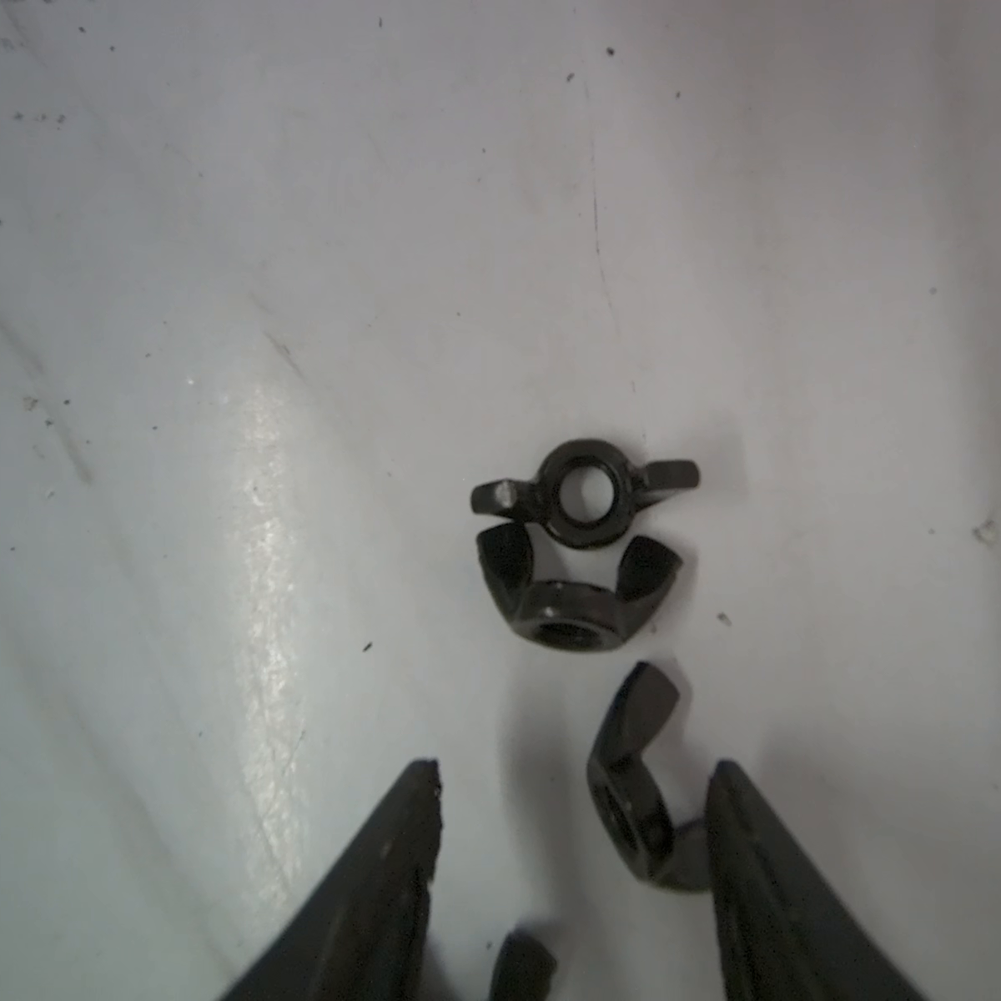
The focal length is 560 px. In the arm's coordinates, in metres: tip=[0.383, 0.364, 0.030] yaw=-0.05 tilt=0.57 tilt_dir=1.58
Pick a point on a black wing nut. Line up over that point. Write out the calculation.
Black wing nut: pixel (631, 782)
Going straight down, the gripper lands at: (578, 766)
Gap right in the picture: about 0.010 m
Gap up in the picture: about 0.002 m
Picture right, in the arm's axes = (cos(yaw), sin(yaw)) = (cos(-0.05), sin(-0.05)) = (0.999, -0.050)
Picture up, in the arm's axes = (-sin(yaw), cos(yaw)) = (0.050, 0.999)
Move = gap right * picture right + gap up * picture up = 0.010 * (0.999, -0.050) + 0.002 * (0.050, 0.999) = (0.010, 0.001) m
New position = tip + move = (0.383, 0.364) + (0.010, 0.001) = (0.393, 0.365) m
Length of the move = sqrt(0.010^2 + 0.001^2) = 0.010 m
Lined up to begin with (within 0.02 m)? 0.010 < 0.02, so yes
